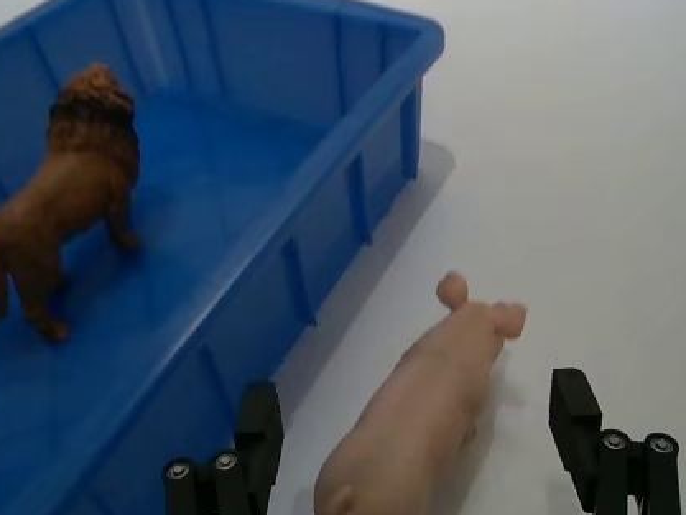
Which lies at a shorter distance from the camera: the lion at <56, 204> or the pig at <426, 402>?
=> pig
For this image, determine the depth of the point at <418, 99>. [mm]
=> 277
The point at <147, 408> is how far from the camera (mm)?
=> 165
